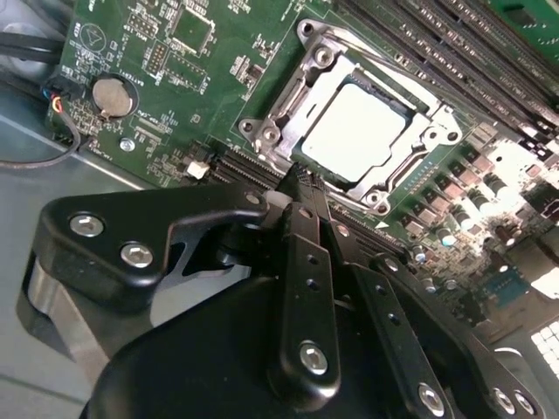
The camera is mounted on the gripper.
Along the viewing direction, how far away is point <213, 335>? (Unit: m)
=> 0.07
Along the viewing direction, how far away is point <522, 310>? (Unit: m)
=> 0.22
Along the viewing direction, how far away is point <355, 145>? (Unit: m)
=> 0.18
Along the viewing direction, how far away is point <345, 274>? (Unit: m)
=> 0.10
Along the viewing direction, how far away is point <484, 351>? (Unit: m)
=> 0.09
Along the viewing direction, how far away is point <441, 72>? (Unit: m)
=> 0.16
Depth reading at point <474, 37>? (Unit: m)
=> 0.16
